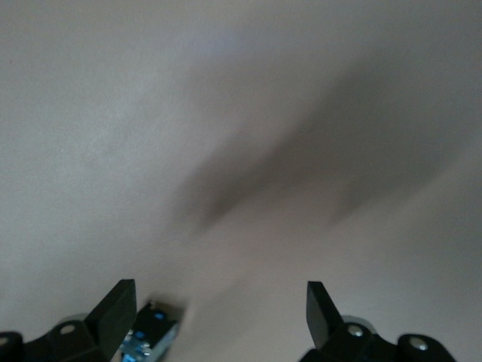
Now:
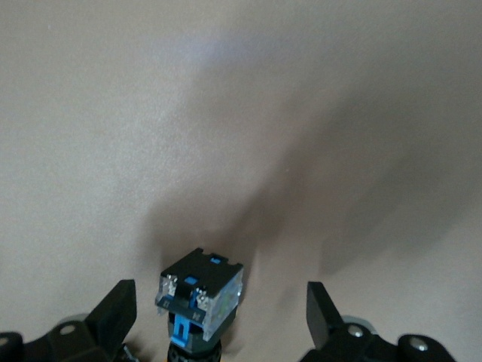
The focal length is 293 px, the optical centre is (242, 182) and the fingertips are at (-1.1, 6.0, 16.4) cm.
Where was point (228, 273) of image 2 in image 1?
[165, 328]
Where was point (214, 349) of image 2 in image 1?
out of view
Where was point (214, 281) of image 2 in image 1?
[156, 335]
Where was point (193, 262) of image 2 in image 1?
[143, 318]
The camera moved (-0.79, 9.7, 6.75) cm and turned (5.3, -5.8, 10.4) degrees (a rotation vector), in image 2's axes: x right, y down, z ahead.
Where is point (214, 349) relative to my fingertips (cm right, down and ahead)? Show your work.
In image 1: out of view, so can't triangulate
Depth by eye ~ 15.0 cm
Right of the camera ~ -1.5 cm
Down from the camera ~ 8.7 cm
Offset = (right, down, depth) - fingertips = (-1.5, 8.7, 15.0) - (-1.1, 6.0, 16.4) = (-0.4, 2.7, -1.4) cm
Between the fingers? no
